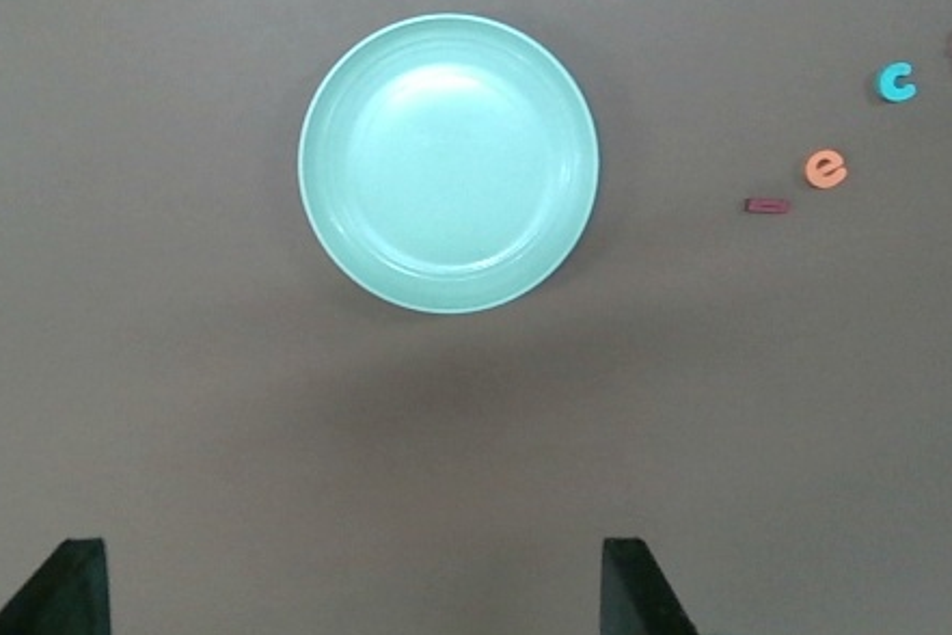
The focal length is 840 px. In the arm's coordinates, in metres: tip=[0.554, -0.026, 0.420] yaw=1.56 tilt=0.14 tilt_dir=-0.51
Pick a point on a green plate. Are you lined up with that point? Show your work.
Green plate: pixel (450, 154)
Spot straight below the gripper: (436, 202)
Error right in the picture ≈ 0.010 m
Error up in the picture ≈ 0.033 m
Picture right, in the arm's axes = (cos(yaw), sin(yaw)) = (cos(1.56), sin(1.56)) = (0.011, 1.000)
Picture up, in the arm's axes = (-sin(yaw), cos(yaw)) = (-1.000, 0.011)
Move = error right × picture right + error up × picture up = 0.010 × (0.011, 1.000) + 0.033 × (-1.000, 0.011) = (-0.033, 0.010) m
Target = tip + move = (0.554, -0.026) + (-0.033, 0.010) = (0.521, -0.016) m
Distance to move = √((-0.033)² + 0.010²) = 0.034 m
Lined up (within 0.02 m)? 0.034 ≥ 0.02, so no
